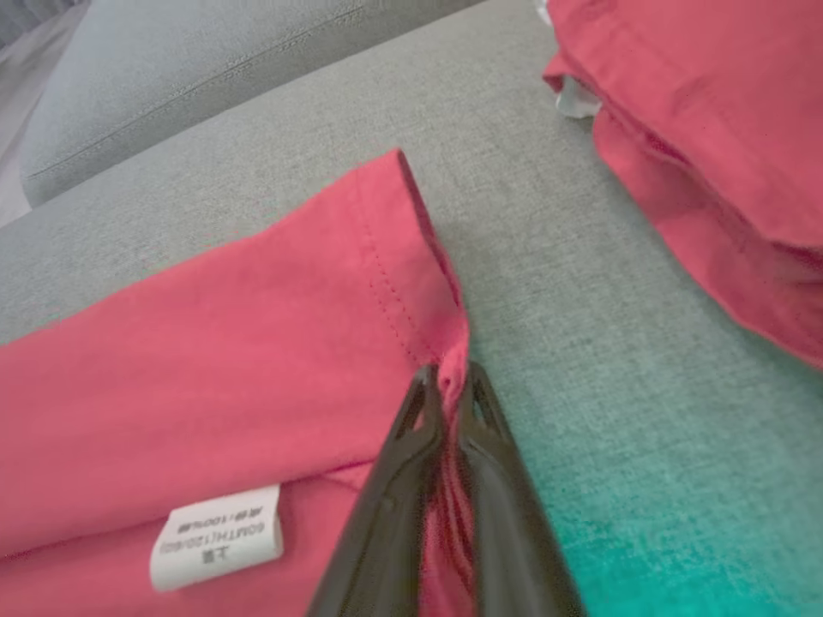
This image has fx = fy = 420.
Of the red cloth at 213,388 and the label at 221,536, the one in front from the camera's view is the label.
